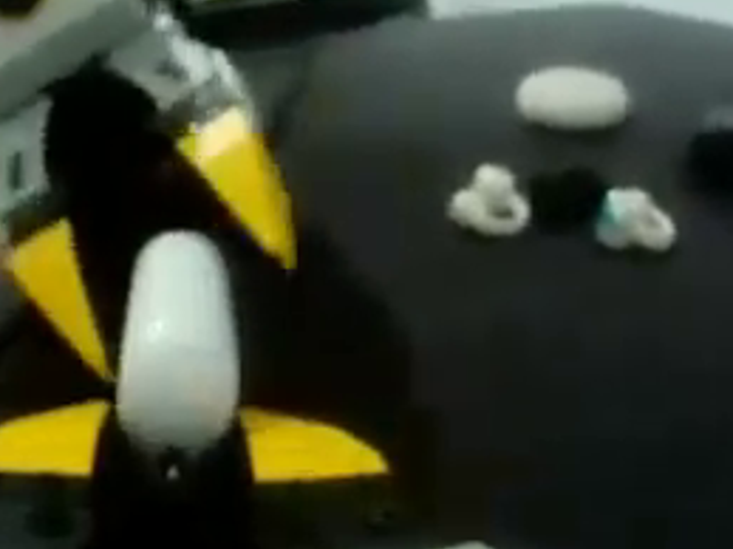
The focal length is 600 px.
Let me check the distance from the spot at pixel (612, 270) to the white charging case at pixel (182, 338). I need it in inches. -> About 5.5 in.
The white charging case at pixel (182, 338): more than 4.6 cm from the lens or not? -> Yep.
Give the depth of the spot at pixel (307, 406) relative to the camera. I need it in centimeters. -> Somewhere near 14.4 cm.
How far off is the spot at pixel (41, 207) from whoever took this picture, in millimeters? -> 154 mm from the camera.
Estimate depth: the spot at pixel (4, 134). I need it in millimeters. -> The camera is 182 mm from the spot at pixel (4, 134).
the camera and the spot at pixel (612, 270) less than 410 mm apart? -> Yep.
